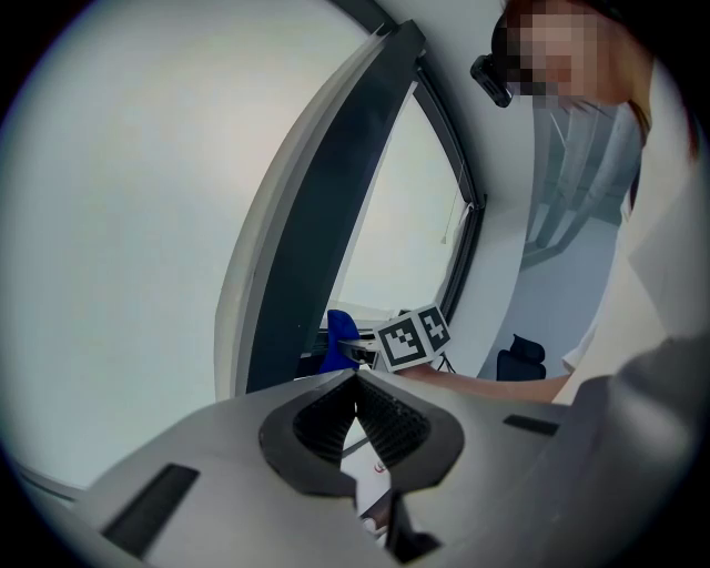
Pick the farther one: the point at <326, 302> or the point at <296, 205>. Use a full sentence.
In this photo, of the point at <326, 302> and the point at <296, 205>, the more distant one is the point at <326, 302>.
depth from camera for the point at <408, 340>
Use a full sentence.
From where the picture was taken, the point at <408, 340> is about 0.197 m away.
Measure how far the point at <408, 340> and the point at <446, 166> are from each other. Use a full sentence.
The real-world distance between the point at <408, 340> and the point at <446, 166> is approximately 0.750 m.
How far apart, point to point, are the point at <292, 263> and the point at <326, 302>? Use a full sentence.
distance from the point at <292, 263> to the point at <326, 302> is roughly 0.101 m
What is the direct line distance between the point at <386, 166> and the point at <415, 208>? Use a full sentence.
The distance from the point at <386, 166> to the point at <415, 208> is 0.179 m.
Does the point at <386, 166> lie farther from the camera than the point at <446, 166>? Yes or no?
no
